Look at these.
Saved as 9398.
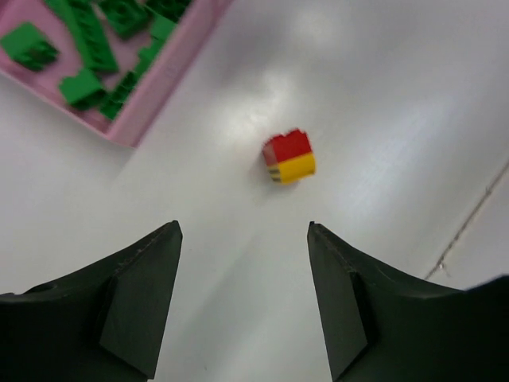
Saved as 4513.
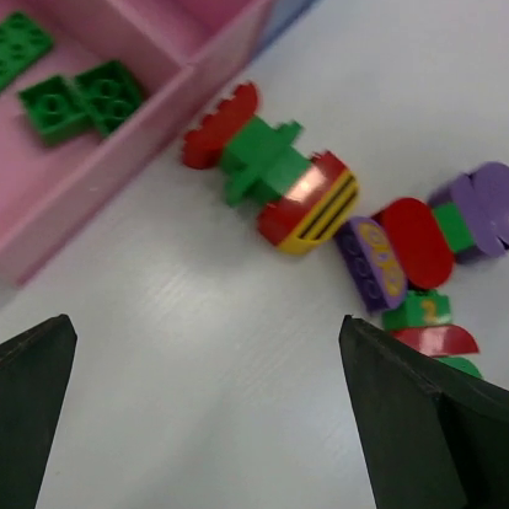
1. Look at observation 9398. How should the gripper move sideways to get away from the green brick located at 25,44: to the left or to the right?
right
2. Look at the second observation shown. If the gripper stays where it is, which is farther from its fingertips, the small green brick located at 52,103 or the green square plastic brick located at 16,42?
green square plastic brick
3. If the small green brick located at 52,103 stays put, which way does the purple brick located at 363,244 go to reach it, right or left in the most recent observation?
left
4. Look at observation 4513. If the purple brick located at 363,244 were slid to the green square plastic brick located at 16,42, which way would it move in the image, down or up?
up
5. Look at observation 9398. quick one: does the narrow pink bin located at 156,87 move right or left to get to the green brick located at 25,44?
left
